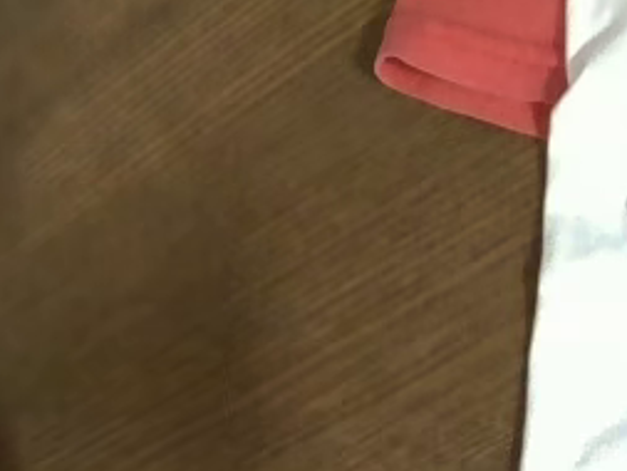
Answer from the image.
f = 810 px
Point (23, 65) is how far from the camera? approximately 10.2 inches
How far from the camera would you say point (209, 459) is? approximately 8.2 inches
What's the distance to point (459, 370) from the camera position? approximately 8.0 inches
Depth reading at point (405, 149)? approximately 8.7 inches
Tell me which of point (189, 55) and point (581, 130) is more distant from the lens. point (189, 55)
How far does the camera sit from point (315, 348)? approximately 8.3 inches
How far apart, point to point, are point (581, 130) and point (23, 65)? approximately 6.7 inches
